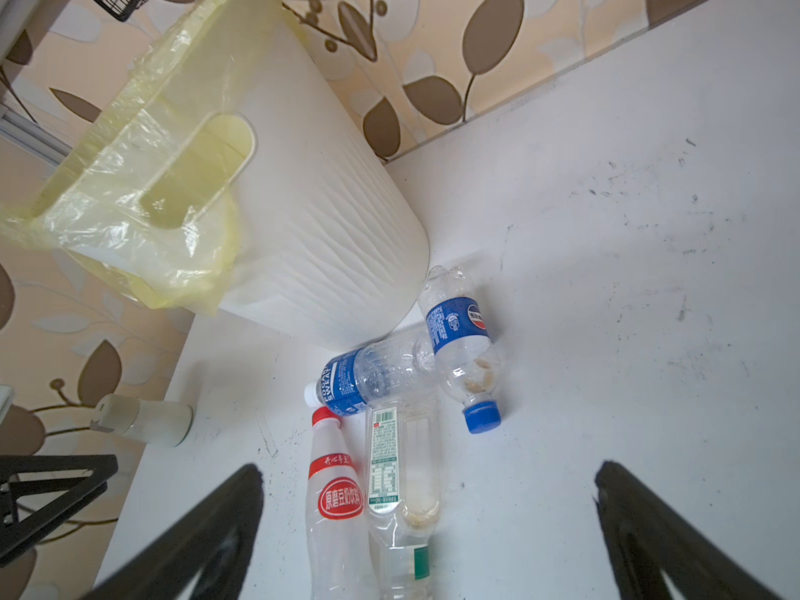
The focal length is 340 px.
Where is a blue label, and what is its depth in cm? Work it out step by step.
Position in the image: (454, 321)
Endpoints: (428, 330), (480, 314)
Size in pixels = sqrt((480 - 428)^2 + (330 - 314)^2) = 54 px
Physical size: about 5.2 cm
Distance from the camera = focal length * physical size / size in pixels = 340 * 5.2 / 54 = 32.7 cm
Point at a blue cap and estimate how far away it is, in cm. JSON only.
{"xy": [484, 419], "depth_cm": 28.6}
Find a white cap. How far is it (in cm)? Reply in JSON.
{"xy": [310, 392], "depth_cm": 39.0}
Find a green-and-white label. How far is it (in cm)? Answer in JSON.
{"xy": [384, 453], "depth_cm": 29.3}
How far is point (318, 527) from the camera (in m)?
0.30
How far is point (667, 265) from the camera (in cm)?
30.3
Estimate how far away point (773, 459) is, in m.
0.22
